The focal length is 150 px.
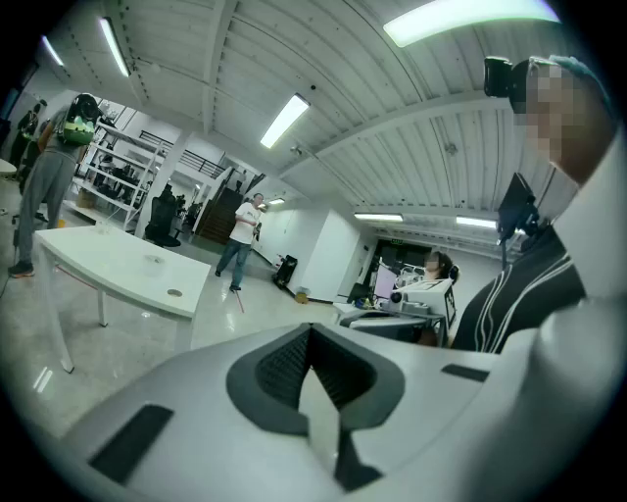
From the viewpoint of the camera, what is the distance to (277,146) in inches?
89.11

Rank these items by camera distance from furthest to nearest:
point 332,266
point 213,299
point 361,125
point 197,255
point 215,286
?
point 332,266 > point 197,255 > point 215,286 > point 213,299 > point 361,125

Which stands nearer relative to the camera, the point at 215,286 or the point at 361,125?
the point at 361,125

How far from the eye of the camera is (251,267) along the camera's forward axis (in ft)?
10.482

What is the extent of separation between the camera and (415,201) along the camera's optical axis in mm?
2201

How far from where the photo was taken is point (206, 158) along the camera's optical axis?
528.7 cm

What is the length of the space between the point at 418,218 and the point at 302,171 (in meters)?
2.588

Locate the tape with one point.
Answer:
[154,259]

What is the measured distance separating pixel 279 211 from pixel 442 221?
14.823ft

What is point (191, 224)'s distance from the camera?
14.133ft

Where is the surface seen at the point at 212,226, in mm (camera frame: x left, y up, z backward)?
(3314, 781, -4264)

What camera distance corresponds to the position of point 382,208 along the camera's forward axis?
9.252 feet

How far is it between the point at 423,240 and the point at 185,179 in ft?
29.997

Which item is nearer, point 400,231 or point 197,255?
point 197,255

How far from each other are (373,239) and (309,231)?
1970 millimetres

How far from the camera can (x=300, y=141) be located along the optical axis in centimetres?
186.5

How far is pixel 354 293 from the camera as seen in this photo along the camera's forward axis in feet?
4.368

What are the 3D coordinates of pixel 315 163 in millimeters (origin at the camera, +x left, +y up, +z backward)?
(-46, 1543, -2378)
